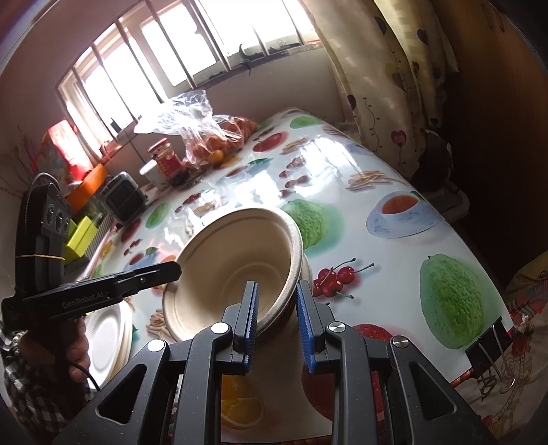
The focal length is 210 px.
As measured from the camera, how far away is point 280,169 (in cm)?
37.0

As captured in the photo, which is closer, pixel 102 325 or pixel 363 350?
pixel 363 350

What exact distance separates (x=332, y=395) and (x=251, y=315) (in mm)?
109

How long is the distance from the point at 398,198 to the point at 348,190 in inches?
2.72

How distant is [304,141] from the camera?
40.2 centimetres

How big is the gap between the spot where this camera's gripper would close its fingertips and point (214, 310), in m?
0.08

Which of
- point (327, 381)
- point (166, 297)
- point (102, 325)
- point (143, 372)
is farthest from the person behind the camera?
point (102, 325)

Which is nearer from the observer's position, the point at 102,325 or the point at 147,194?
the point at 102,325

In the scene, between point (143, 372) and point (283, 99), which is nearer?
point (143, 372)

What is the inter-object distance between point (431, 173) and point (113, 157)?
1216 millimetres

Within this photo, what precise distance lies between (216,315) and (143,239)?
34.4 cm

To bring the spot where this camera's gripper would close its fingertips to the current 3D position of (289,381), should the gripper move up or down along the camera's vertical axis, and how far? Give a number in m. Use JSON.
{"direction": "down", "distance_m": 0.086}

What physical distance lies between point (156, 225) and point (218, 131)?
28.7 centimetres

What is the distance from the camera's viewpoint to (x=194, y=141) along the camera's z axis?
0.50 m

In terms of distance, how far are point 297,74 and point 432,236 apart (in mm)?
696

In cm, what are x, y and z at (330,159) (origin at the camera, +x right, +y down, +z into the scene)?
(9.4, -12.1, 32.3)

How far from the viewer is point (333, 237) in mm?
225

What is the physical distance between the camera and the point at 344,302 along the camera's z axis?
0.570 ft

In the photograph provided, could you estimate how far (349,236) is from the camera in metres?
0.22

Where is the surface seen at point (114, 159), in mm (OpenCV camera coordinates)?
(-699, -324, 692)

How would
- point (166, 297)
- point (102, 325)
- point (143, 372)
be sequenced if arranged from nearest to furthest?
point (143, 372) → point (166, 297) → point (102, 325)

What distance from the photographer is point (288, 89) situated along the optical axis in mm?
616

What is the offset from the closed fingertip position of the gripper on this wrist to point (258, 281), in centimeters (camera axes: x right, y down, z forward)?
(-1.5, 0.8, 5.9)

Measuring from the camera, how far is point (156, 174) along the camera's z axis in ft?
1.77

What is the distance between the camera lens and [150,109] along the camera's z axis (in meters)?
0.62

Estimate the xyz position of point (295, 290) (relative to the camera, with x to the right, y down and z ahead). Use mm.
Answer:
(12, 33, 118)

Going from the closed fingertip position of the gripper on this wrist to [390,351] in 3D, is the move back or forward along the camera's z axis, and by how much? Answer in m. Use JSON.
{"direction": "back", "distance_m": 0.067}
